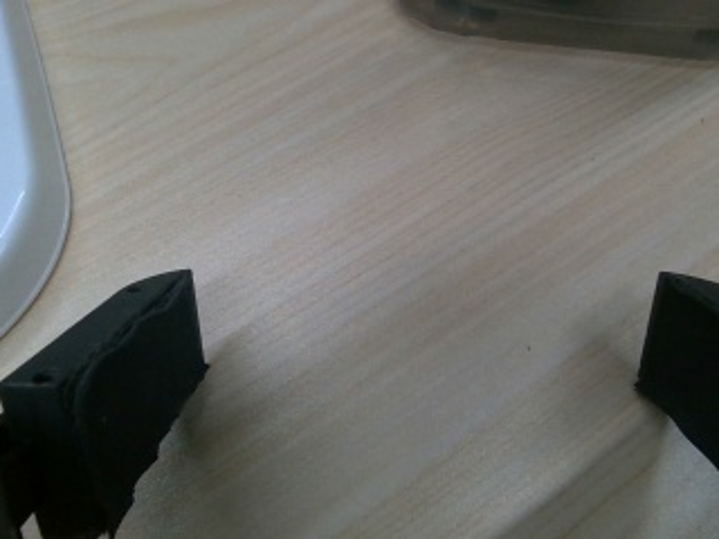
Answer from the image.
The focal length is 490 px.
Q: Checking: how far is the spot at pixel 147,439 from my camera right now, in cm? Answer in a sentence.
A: The camera is 7.2 cm from the spot at pixel 147,439.
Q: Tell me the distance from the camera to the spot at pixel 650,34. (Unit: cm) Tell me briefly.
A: 14.0 cm or so.
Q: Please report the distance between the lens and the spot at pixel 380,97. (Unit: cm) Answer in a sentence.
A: The depth is 13.5 cm.
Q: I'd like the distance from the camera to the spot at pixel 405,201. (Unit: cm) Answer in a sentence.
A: That's 12.0 cm.
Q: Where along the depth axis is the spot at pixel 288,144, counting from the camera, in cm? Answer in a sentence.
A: That's 12.9 cm.
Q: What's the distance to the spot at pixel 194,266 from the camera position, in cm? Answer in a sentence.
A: I'd say 11.4 cm.
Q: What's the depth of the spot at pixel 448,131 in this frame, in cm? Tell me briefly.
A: 12.9 cm from the camera.
